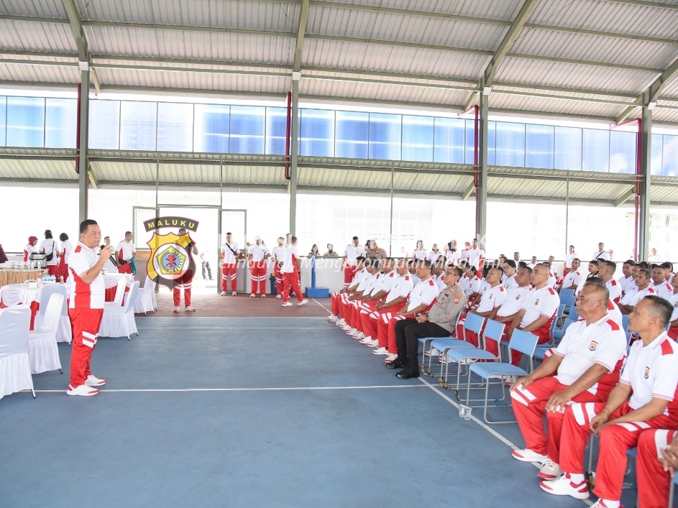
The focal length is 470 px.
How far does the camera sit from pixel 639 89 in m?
15.6

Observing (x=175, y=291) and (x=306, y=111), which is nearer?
(x=175, y=291)

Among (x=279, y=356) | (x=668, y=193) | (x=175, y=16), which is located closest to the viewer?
(x=279, y=356)

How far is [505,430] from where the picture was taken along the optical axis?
396 centimetres

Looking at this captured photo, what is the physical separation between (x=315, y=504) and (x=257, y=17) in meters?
12.5

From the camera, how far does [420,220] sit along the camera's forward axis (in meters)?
14.9

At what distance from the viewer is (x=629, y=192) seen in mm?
16557

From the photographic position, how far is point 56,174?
13.6m

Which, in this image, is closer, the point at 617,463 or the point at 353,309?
the point at 617,463

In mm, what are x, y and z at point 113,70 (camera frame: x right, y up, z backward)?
(-6482, 5275, -13440)

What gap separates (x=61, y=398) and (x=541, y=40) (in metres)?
14.5

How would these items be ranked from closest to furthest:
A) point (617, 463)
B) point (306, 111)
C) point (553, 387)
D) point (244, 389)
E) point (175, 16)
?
1. point (617, 463)
2. point (553, 387)
3. point (244, 389)
4. point (175, 16)
5. point (306, 111)

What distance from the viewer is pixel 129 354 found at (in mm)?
6246

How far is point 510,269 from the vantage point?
24.1ft

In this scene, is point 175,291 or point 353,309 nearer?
point 353,309

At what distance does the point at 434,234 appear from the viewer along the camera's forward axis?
14.9 meters

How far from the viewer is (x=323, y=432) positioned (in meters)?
3.78

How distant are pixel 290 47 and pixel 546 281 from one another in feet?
35.4

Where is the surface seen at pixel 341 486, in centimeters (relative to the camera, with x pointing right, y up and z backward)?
(2, -144, -295)

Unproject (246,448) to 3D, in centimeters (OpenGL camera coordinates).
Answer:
(-68, -142, -344)

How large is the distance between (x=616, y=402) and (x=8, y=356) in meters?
4.82

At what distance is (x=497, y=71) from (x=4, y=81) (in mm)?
14463

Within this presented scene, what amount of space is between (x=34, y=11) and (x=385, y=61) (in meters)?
9.33
